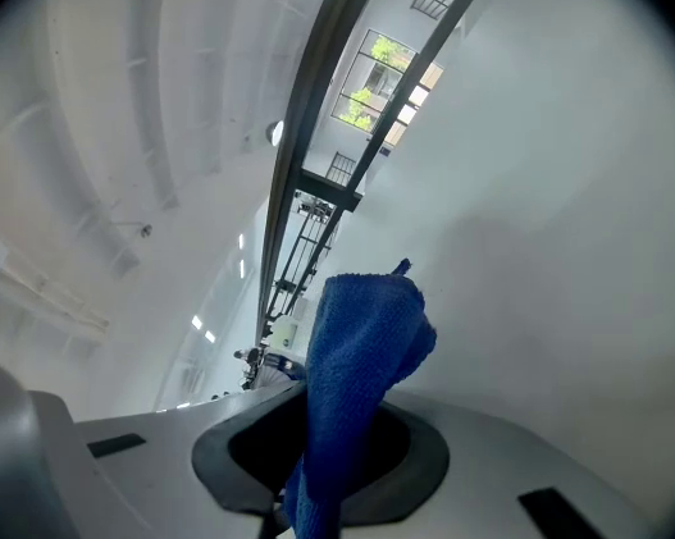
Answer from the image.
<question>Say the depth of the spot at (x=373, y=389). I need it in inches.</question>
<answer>It's about 2.8 inches away.</answer>
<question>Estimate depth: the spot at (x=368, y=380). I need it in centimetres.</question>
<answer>Maybe 7.3 centimetres.</answer>
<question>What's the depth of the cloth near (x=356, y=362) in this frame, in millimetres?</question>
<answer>74 millimetres, roughly.</answer>
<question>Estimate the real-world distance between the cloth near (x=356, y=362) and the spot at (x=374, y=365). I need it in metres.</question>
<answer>Around 0.008 metres, point to point.</answer>
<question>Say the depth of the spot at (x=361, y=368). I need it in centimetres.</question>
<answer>I'd estimate 7.4 centimetres.</answer>
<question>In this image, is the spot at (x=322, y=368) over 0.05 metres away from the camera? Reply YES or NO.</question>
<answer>YES.</answer>
